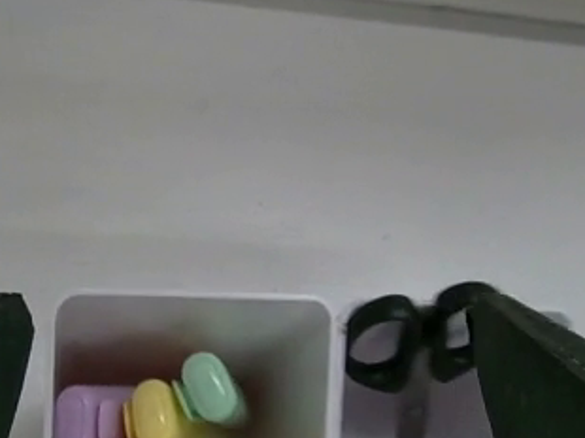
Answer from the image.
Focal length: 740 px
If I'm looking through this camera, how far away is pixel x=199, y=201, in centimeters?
41.1 cm
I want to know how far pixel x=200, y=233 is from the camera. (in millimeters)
403 mm
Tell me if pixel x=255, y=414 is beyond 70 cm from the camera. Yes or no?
No
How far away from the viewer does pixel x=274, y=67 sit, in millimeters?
466 mm
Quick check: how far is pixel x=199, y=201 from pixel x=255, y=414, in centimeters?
14.1 cm
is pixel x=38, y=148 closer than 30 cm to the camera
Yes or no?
No
